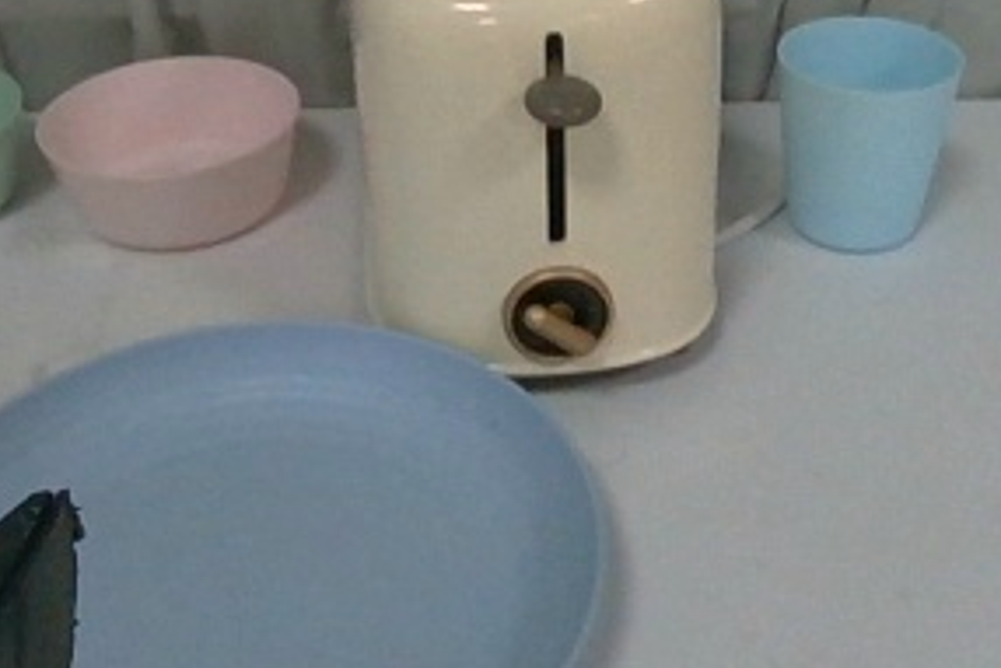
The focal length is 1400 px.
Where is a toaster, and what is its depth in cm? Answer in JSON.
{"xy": [533, 68], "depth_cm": 45.2}
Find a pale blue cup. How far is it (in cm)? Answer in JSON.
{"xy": [890, 64], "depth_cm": 60.9}
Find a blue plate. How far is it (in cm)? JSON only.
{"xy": [348, 536], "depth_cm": 45.6}
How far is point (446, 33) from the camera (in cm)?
45.2
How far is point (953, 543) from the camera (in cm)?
45.3
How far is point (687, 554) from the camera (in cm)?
45.2
